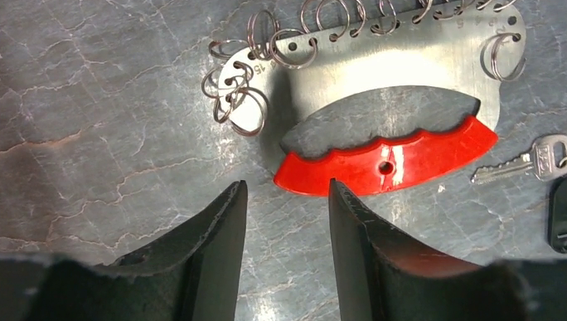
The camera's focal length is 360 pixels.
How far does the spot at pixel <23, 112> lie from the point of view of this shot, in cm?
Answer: 18.9
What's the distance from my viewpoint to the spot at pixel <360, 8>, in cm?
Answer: 16.8
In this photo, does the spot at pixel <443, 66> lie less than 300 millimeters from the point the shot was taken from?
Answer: Yes
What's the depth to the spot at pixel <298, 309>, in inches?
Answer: 8.8
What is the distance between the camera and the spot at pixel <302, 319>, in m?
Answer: 0.227
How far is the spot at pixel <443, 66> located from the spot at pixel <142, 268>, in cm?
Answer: 16.4
